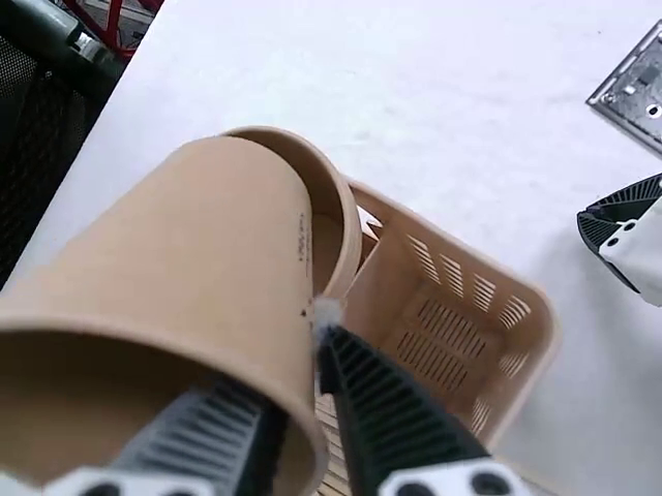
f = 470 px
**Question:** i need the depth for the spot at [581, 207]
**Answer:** 30.0 centimetres or so.

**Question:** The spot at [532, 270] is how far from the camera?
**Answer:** It's 30.0 centimetres away.

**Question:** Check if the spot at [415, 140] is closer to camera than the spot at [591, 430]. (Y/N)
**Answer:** N.

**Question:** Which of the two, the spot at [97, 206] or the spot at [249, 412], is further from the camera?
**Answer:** My answer is the spot at [97, 206].

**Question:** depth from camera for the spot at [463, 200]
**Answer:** Maybe 32.4 centimetres.

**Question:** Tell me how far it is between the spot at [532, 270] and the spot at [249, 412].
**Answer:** About 25.4 centimetres apart.

